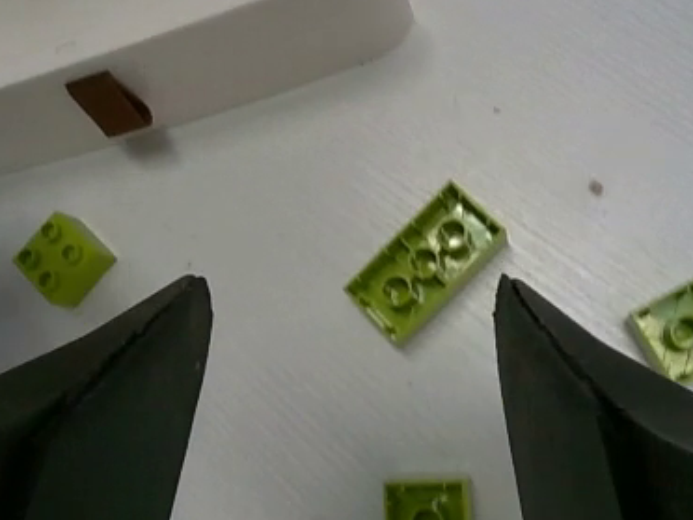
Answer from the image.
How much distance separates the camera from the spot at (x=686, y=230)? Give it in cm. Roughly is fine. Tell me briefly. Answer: The distance from the camera to the spot at (x=686, y=230) is 29 cm.
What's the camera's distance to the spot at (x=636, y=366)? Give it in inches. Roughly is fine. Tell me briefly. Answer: Seen from the camera, the spot at (x=636, y=366) lies at a depth of 4 in.
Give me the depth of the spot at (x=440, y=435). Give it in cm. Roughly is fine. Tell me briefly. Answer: From the viewpoint of this photo, the spot at (x=440, y=435) is 30 cm away.
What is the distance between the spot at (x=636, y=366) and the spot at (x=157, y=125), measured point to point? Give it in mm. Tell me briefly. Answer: The estimated distance from the spot at (x=157, y=125) to the spot at (x=636, y=366) is 301 mm.
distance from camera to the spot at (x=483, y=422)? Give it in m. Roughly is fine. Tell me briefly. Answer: The depth of the spot at (x=483, y=422) is 0.30 m.
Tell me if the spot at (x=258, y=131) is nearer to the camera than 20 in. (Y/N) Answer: Y.
